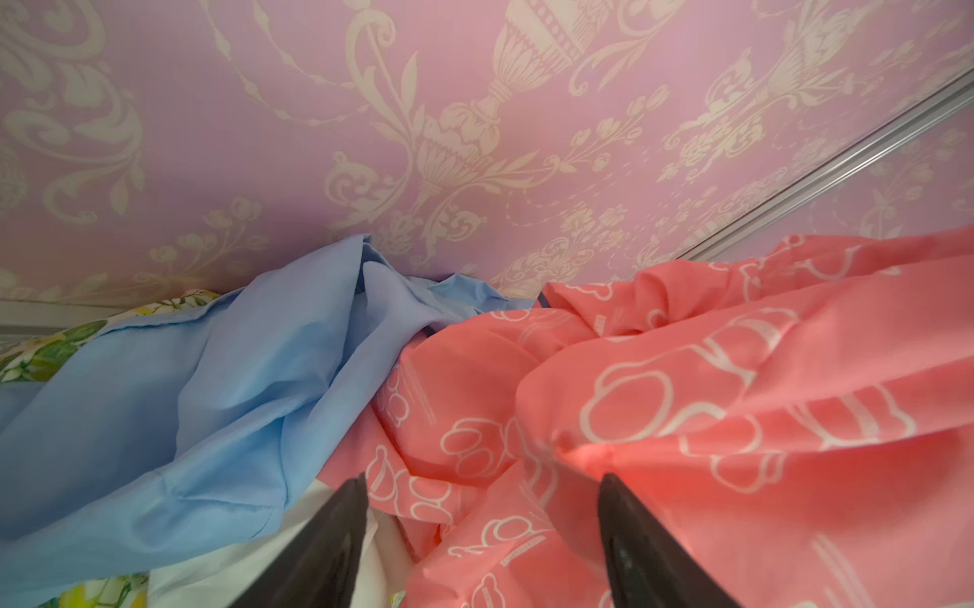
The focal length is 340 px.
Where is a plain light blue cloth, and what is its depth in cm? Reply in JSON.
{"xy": [184, 427], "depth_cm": 20.4}
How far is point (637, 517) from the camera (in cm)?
7.5
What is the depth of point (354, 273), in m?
0.28
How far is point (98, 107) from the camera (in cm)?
19.8
